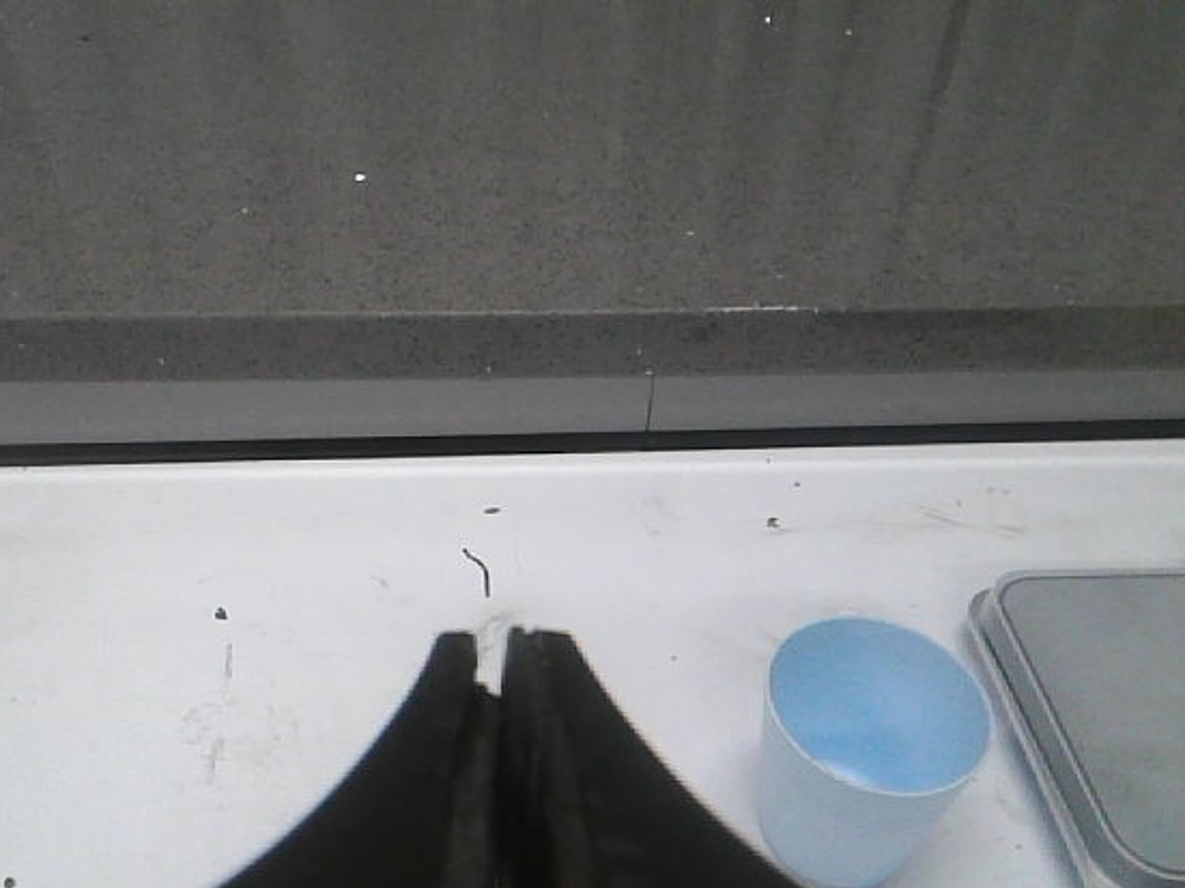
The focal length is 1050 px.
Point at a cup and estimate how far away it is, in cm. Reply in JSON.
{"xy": [878, 721], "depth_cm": 41.7}
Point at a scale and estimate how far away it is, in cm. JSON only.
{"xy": [1089, 654], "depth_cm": 43.8}
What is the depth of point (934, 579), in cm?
52.1
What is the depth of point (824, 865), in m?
0.390
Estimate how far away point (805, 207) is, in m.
0.612
